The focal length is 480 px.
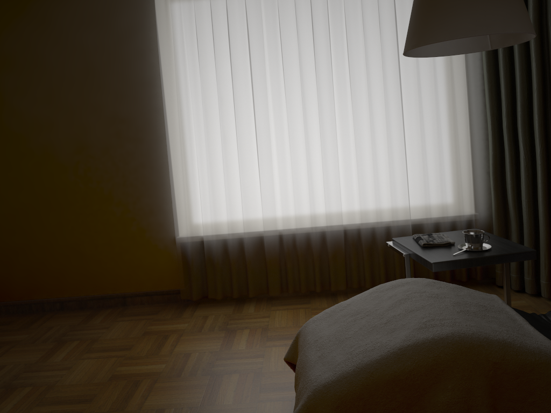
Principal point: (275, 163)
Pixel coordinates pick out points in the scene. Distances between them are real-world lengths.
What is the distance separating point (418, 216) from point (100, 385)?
2.18 meters

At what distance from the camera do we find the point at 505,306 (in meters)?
1.80

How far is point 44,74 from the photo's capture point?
3.35 meters

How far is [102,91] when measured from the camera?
131 inches

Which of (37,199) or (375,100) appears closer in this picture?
(375,100)

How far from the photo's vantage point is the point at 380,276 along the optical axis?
3.25m

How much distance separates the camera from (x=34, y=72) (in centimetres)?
335

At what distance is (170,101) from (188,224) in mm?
851

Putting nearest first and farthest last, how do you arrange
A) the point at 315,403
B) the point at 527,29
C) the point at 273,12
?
1. the point at 315,403
2. the point at 527,29
3. the point at 273,12

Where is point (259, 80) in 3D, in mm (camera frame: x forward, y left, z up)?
(3182, 106, 555)

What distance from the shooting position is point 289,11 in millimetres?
3175

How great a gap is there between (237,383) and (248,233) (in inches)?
45.7

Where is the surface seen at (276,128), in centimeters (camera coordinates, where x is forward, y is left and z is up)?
(322, -1, 24)

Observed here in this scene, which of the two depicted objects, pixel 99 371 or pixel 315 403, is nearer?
pixel 315 403

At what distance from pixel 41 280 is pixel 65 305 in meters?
0.26

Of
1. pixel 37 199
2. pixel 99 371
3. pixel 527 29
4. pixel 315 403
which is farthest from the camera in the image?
pixel 37 199

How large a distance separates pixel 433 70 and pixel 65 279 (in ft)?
9.74

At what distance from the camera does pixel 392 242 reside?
263cm

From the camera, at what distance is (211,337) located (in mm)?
2775

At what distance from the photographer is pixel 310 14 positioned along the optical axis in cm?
316

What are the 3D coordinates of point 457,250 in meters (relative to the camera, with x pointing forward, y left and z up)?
(2.28, -0.87, -0.42)

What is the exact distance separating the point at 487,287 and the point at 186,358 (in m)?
2.01

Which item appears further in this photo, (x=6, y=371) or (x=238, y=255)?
(x=238, y=255)
